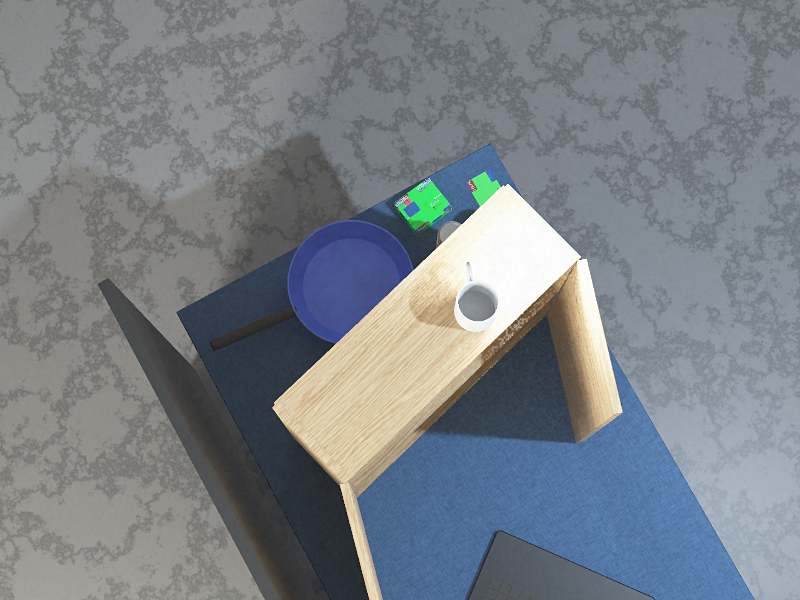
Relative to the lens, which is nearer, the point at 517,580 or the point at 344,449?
the point at 344,449

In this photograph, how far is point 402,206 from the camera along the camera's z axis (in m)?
3.158

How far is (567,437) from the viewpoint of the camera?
10.214 feet

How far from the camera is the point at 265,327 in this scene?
3.095 m

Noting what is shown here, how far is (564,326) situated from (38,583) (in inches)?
60.66

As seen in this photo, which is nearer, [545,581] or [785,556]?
[545,581]

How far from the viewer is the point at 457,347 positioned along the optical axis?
258.2cm

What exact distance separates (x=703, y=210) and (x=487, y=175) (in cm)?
93.7

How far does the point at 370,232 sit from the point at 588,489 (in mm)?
633

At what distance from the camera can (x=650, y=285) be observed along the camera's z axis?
3921 millimetres

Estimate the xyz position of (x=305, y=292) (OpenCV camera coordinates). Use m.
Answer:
(-0.180, -0.014, 3.154)

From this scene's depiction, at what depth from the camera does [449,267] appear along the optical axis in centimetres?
260.3

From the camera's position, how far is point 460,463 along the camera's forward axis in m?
3.105

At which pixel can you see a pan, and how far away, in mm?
(335,280), 3158 mm

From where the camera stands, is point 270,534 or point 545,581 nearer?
point 545,581

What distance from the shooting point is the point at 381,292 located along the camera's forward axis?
3154mm

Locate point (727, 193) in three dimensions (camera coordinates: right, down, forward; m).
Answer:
(0.781, -0.254, 3.958)

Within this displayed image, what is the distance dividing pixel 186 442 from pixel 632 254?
1.590 m
